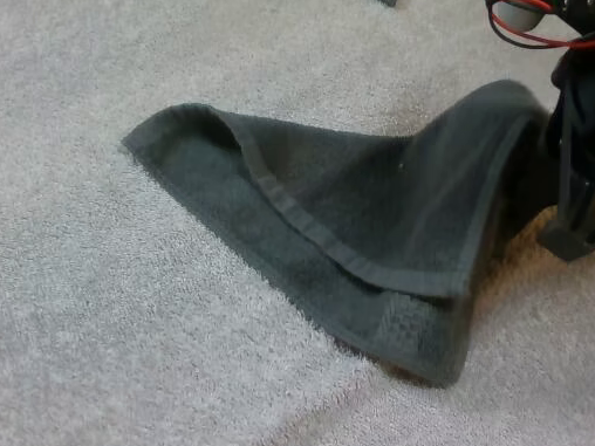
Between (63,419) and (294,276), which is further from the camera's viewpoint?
(294,276)

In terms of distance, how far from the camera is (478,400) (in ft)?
1.264

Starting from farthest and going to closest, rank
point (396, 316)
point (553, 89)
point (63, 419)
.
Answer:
point (553, 89)
point (396, 316)
point (63, 419)

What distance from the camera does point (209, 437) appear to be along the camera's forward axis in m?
0.354

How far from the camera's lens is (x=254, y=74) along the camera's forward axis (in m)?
0.505

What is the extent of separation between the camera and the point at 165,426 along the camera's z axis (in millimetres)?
355

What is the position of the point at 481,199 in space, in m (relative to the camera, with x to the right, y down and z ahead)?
(0.098, -0.013, 0.377)

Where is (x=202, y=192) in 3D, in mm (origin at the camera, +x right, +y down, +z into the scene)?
(-58, -18, 437)

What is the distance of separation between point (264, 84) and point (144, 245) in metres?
0.153

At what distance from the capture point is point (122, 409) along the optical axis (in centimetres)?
35.7

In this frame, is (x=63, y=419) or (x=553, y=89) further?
(x=553, y=89)

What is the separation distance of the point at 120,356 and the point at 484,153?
0.716 feet

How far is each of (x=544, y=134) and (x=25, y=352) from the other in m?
0.284

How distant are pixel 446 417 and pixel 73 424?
7.49 inches

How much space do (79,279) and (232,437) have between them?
0.122 m

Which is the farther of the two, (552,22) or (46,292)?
(552,22)

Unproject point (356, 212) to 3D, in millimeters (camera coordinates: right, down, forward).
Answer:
(36, -7, 439)

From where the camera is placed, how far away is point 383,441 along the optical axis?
1.197 feet

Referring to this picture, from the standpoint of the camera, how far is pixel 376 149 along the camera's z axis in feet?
1.528

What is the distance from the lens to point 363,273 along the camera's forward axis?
41.2 centimetres

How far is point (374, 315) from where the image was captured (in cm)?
40.0

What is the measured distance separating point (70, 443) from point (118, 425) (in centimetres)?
2.3

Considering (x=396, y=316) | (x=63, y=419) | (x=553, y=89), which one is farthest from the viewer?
(x=553, y=89)
